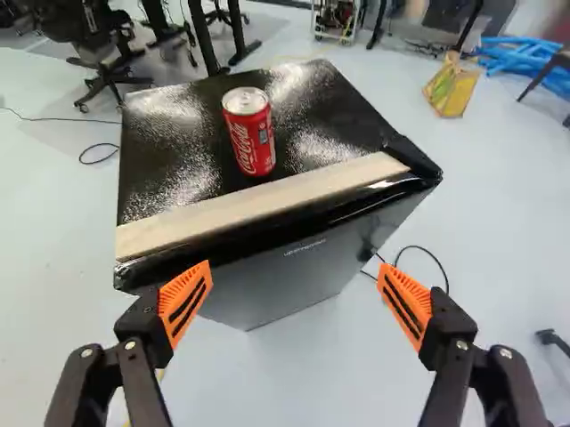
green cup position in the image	not in view
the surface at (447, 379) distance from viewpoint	8.9 cm
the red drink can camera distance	26.7 cm
